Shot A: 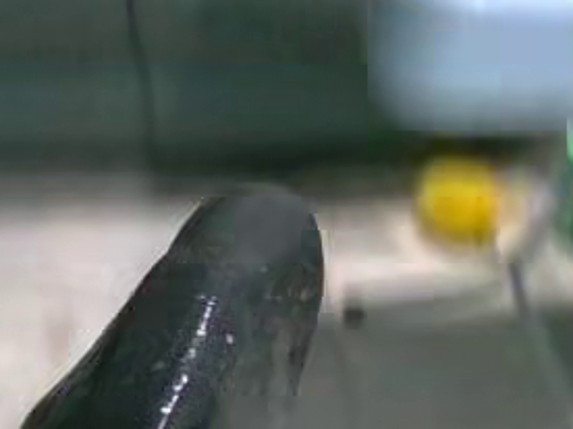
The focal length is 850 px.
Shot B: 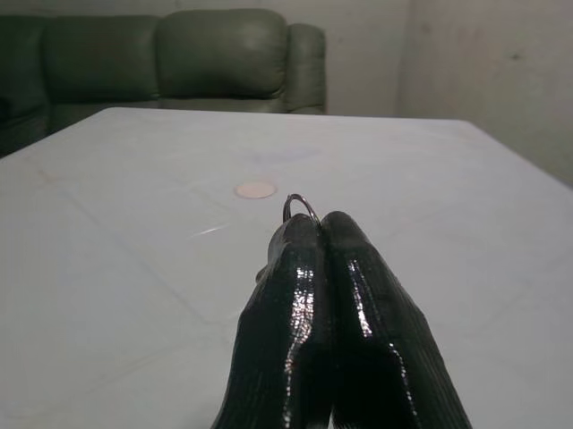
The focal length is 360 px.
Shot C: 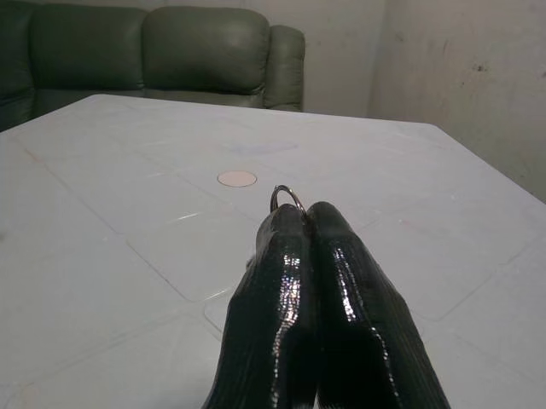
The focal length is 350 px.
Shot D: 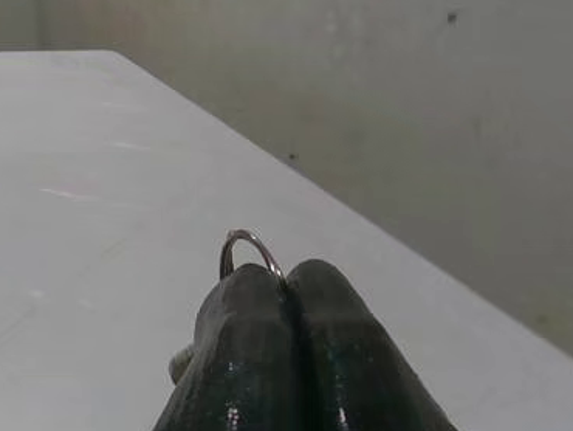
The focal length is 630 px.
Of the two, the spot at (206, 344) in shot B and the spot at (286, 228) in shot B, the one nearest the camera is the spot at (286, 228) in shot B.
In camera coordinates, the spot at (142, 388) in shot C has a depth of 18.5 cm.
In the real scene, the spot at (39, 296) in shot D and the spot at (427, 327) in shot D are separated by 18.7 cm, point to point.
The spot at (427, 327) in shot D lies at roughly 31.3 cm from the camera.
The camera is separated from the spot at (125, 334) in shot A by 7.3 cm.
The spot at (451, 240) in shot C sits 34.0 cm from the camera.
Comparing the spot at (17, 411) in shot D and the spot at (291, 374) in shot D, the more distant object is the spot at (17, 411) in shot D.
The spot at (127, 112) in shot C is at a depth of 80.4 cm.
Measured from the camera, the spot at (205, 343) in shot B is 23.0 cm away.
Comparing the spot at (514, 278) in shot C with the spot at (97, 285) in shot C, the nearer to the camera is the spot at (97, 285) in shot C.
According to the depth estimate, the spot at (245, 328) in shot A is 7.4 cm from the camera.
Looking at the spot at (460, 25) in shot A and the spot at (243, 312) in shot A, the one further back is the spot at (460, 25) in shot A.
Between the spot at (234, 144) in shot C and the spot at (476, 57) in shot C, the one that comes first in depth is the spot at (234, 144) in shot C.
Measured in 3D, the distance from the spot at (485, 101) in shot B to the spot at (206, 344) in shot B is 89.9 cm.
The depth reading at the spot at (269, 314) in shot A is 8.1 cm.
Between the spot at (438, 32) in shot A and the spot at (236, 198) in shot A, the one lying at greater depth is the spot at (438, 32) in shot A.
